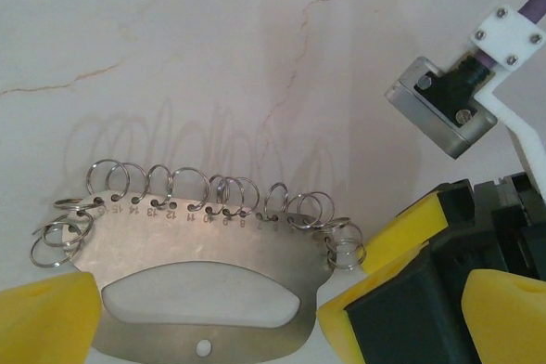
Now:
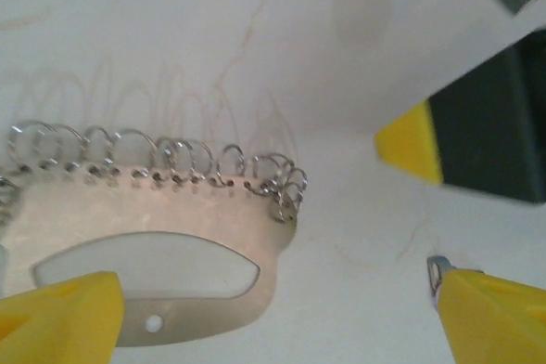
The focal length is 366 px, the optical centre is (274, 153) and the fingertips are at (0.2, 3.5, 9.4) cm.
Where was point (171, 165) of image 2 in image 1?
[223, 200]
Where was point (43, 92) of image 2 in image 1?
[115, 133]
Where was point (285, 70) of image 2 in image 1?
[326, 111]
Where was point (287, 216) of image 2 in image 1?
[328, 251]
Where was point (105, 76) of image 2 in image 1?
[166, 118]
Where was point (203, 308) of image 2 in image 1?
[248, 336]
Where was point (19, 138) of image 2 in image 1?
[93, 173]
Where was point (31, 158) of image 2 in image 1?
[104, 191]
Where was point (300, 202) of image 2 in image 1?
[340, 238]
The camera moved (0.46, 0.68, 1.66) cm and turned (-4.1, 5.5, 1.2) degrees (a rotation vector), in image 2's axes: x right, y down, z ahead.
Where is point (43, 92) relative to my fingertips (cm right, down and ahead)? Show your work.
Match in image 1: (115, 133)
Lens distortion: small, but the parallax is too slight for a reliable depth
Estimated depth ~ 18.3 cm
Right of the camera ~ -11.7 cm
Down from the camera ~ -3.1 cm
Offset = (right, down, depth) - fingertips = (-11.7, -3.1, 18.3) - (0.2, 3.5, 9.4) = (-11.9, -6.6, 8.9) cm
Is that point where the fingertips would close? no
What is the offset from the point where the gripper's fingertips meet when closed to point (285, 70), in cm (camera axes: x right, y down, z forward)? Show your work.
Match in image 1: (326, 111)
Lens distortion: small
Corrected for the turn = (326, 111) rotated by (4.1, -5.5, -1.2) degrees = (290, 84)
Disparity in y = 84 - 70 = 14 px
Pixels from centre = 84 - 153 = -69 px
Depth = (focal length * move down - pixels from centre * move ahead) / disparity = (366 * 0.68 - (-69) * 1.66) / 14 = (248.88 - (-114.54)) / 14 = 363.42 / 14 = 26.0 cm
Right of the camera = (x - centre x) * depth / focal length = (285 - 274) * 26.0 / 366 = 0.8 cm
Down from the camera = (y - centre y) * depth / focal length = (70 - 153) * 26.0 / 366 = -5.9 cm
Offset = (right, down, depth) - fingertips = (0.8, -5.9, 26.0) - (0.2, 3.5, 9.4) = (0.6, -9.4, 16.6) cm
Is that point where the fingertips would close? no
